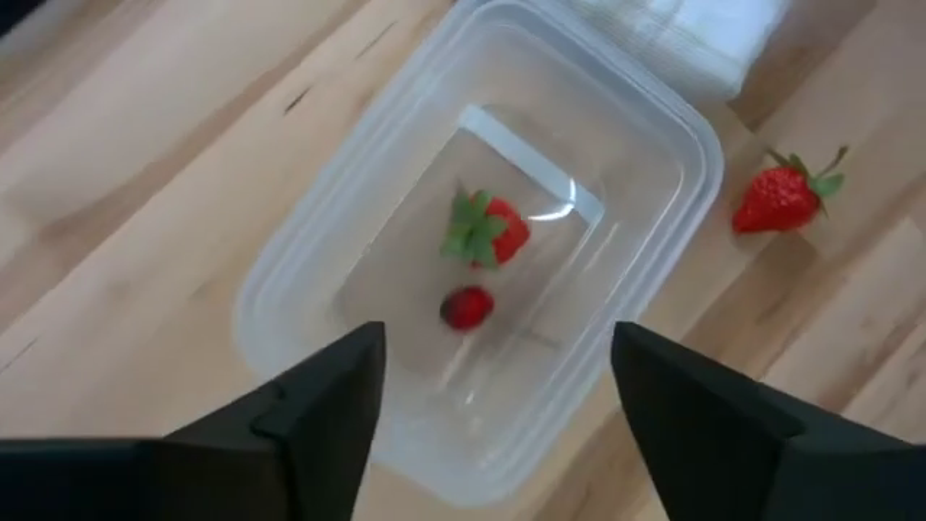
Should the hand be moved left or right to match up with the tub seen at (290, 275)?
left

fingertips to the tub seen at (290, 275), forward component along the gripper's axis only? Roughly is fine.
0.06m

